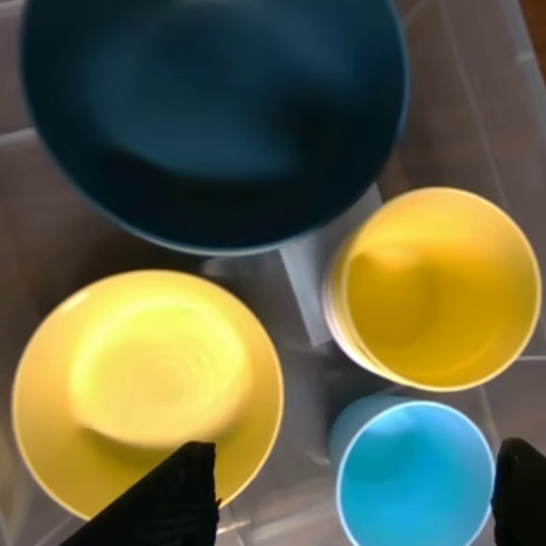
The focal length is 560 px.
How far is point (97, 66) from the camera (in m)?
0.281
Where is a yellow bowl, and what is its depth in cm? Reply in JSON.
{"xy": [149, 374], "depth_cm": 30.2}
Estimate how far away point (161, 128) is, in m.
0.305
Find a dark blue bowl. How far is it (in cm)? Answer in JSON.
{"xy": [213, 68], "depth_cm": 31.2}
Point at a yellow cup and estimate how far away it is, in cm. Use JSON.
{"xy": [432, 284], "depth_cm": 28.6}
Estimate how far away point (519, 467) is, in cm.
7.7
